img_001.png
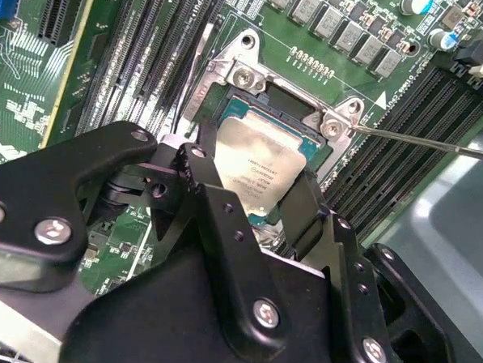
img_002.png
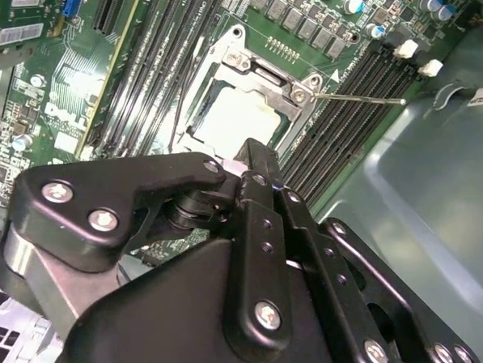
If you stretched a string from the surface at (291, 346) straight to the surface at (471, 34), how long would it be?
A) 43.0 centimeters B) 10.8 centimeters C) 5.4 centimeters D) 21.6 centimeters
D
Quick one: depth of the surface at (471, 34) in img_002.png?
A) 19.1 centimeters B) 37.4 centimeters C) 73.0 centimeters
A
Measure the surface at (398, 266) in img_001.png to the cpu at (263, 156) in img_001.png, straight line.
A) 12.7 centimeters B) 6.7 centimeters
B
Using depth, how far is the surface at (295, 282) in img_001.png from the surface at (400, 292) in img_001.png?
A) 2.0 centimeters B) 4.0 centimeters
B
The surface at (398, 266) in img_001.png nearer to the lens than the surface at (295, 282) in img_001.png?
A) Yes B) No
B
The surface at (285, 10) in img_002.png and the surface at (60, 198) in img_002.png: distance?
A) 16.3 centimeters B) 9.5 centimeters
A
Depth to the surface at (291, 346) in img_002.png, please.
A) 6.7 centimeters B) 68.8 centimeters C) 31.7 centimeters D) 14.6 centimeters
A
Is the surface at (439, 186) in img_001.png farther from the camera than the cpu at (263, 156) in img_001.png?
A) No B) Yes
B
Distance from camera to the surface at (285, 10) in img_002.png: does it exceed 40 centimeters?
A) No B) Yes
A
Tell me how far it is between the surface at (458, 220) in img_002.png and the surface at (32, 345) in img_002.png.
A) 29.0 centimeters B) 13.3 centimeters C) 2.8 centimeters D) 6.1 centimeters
A
